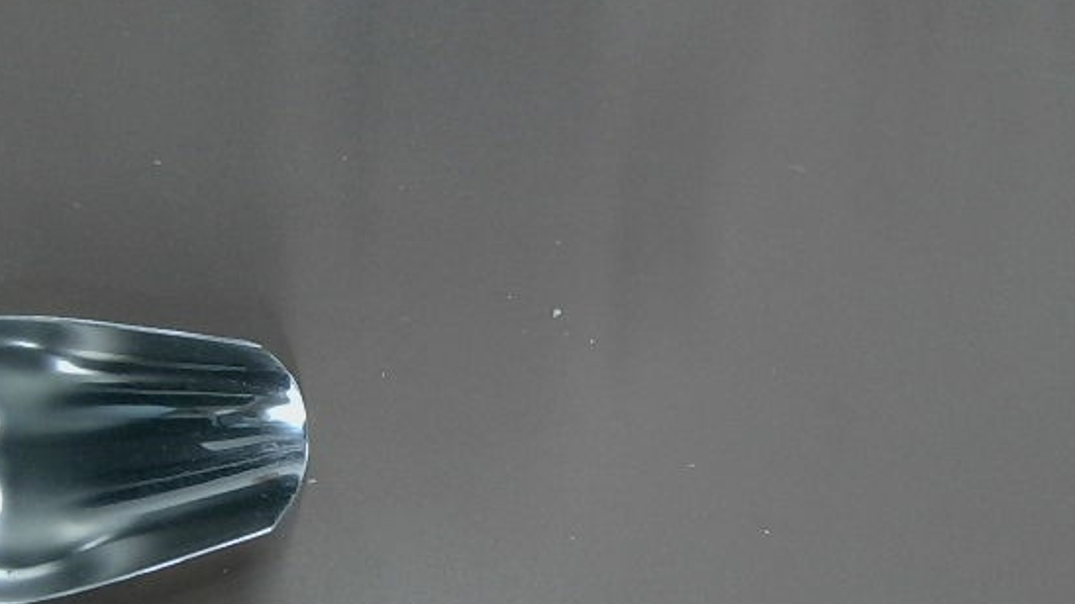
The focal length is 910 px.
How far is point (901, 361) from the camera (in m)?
0.36
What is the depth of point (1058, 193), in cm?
36.1
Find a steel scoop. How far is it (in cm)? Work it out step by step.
Location: (77, 459)
Edges: (70, 318), (70, 595)
Span in the image = 595 - 318 = 277 px
Physical span ≈ 9.5 cm
Depth = focal length * physical span / span in the image = 910 * 9.5 / 277 = 31.2 cm
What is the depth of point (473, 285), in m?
0.35
